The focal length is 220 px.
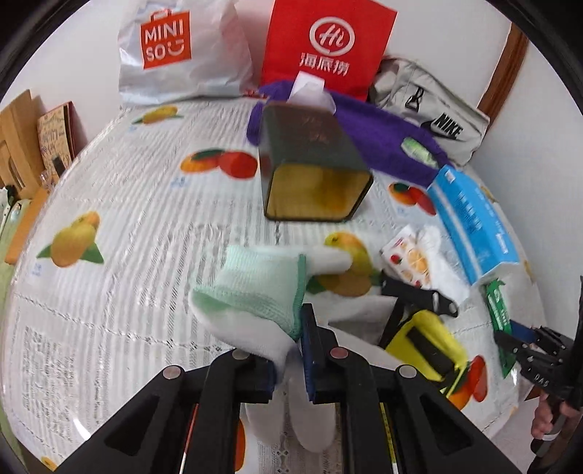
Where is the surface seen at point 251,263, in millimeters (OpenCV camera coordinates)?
(-20, 6, 123)

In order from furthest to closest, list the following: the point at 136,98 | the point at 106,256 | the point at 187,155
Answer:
the point at 136,98
the point at 187,155
the point at 106,256

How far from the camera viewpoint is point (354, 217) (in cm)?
21.3

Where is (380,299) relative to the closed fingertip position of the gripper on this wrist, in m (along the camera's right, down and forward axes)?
(0.064, -0.003, 0.012)

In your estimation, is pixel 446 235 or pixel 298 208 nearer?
pixel 298 208

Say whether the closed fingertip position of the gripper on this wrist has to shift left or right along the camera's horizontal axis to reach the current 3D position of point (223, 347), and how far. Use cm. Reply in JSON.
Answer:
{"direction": "left", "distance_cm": 3.9}

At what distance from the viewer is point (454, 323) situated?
0.548 feet

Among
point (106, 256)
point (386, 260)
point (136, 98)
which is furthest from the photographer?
point (136, 98)

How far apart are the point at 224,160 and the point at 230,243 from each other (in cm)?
11.0

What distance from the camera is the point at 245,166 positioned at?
0.725 feet

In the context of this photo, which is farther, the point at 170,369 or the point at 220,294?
the point at 220,294

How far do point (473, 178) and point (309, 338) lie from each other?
64.3cm

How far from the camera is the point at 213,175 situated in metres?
0.206

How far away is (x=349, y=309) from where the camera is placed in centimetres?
13.4

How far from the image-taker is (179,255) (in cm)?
15.3

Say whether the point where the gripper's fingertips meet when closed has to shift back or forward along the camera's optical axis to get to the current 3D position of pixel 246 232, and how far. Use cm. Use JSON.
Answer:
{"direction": "forward", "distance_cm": 4.7}

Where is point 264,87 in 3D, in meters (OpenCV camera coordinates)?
(-0.038, -0.271, 0.292)

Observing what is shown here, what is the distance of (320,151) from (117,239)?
177 mm

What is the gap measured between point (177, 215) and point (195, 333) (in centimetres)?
10.1

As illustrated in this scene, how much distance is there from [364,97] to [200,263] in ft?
1.529

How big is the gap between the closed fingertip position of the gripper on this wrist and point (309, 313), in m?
0.028

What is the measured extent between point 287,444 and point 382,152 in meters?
0.313

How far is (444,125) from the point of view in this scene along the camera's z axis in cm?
35.4

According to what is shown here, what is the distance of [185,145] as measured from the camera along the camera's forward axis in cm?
22.7

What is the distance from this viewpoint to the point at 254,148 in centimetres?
24.3

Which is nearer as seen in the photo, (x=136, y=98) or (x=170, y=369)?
(x=170, y=369)

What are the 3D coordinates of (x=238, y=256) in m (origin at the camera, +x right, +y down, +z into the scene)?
(-0.029, 0.002, 0.130)
